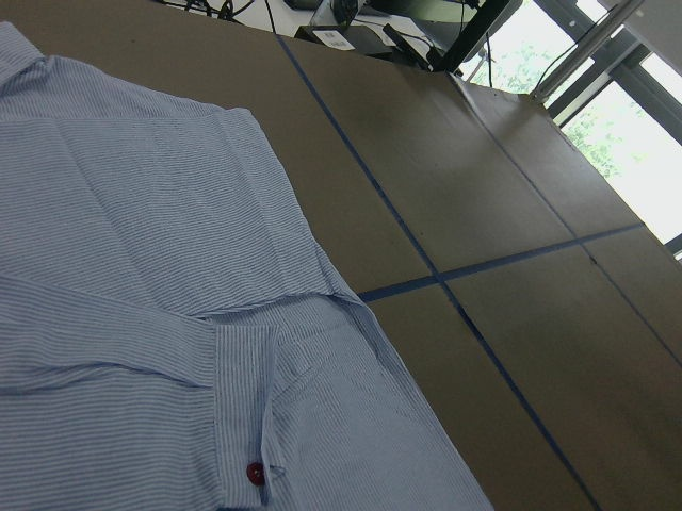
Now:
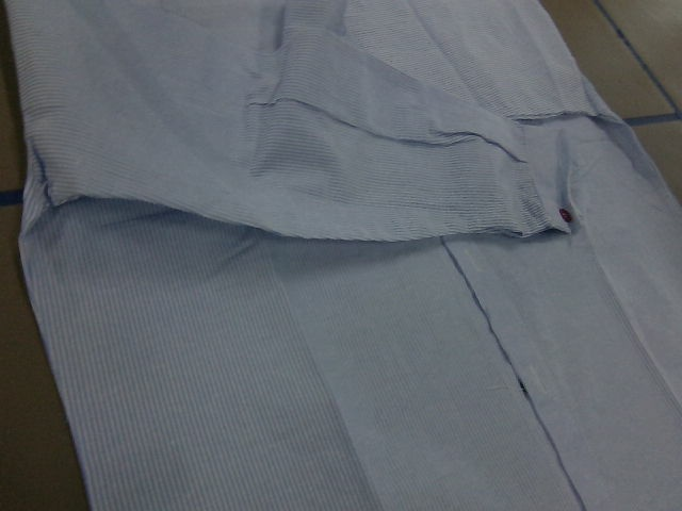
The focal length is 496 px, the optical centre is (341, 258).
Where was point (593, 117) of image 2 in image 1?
[328, 296]
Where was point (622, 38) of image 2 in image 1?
[377, 190]
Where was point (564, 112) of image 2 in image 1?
[286, 295]
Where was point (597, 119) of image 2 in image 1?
[334, 298]
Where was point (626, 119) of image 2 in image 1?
[372, 293]
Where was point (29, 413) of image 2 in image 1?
out of view
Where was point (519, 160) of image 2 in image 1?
[196, 387]
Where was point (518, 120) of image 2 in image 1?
[212, 318]
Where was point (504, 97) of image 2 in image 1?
[198, 282]
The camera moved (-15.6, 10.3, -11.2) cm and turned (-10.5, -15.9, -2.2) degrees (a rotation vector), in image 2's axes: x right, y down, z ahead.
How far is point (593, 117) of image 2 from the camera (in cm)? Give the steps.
Same point in image 1: (328, 296)
Lens distortion: small
With the camera's turn undone = (328, 296) rotated by (10.5, 15.9, 2.2) degrees = (469, 206)
Shift in x = 469 - 593 = -124 px
Pixels from centre = 469 - 341 = 128 px
Depth = (focal length × move right - pixels from centre × move ahead) / shift = (496 × (-15.6) - 128 × (-11.2)) / (-124) = (-7737.6 - (-1433.6)) / (-124) = -6304 / (-124) = 50.8 cm
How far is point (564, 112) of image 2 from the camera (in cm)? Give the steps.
Same point in image 1: (286, 295)
Lens distortion: small
With the camera's turn undone = (286, 295) rotated by (10.5, 15.9, 2.2) degrees = (425, 204)
Shift in x = 425 - 564 = -139 px
Pixels from centre = 425 - 341 = 84 px
Depth = (focal length × move right - pixels from centre × move ahead) / shift = (496 × (-15.6) - 84 × (-11.2)) / (-139) = (-7737.6 - (-940.8)) / (-139) = -6796.8 / (-139) = 48.9 cm
